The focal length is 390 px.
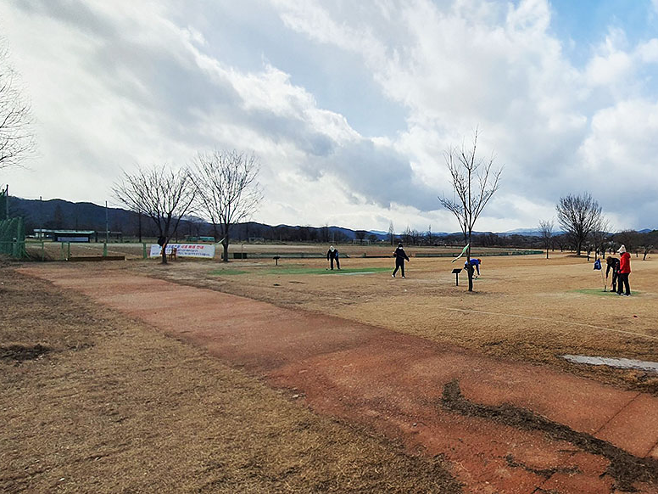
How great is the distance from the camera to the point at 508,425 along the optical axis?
140 inches

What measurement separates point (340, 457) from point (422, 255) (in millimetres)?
45163

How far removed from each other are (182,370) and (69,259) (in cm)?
2471

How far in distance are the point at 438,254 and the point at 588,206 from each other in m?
28.2

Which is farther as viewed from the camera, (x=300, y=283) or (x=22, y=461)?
(x=300, y=283)

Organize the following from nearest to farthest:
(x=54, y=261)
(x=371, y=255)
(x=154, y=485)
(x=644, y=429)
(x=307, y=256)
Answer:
(x=154, y=485)
(x=644, y=429)
(x=54, y=261)
(x=307, y=256)
(x=371, y=255)

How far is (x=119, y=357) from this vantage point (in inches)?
215

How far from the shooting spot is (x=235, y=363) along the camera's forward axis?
17.4 ft

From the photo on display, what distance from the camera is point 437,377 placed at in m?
4.84

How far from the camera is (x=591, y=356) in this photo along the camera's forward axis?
574 centimetres

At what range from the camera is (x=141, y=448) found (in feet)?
10.1

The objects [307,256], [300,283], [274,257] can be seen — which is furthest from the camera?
[307,256]

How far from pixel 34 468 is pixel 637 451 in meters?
4.65

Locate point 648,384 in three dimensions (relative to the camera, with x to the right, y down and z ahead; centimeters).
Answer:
(382, 164, 460)

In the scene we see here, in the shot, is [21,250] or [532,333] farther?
[21,250]

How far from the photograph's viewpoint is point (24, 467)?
9.22ft

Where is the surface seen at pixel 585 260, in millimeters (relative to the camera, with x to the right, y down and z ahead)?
(31270, 1635, 46966)

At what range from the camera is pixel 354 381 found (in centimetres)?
467

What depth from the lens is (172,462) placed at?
2.89 meters

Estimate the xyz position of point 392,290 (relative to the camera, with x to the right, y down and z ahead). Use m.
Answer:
(2.25, 1.56, 13.69)

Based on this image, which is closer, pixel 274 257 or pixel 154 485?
pixel 154 485

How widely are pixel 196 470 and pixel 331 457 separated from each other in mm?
999

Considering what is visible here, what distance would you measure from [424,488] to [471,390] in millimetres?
2035
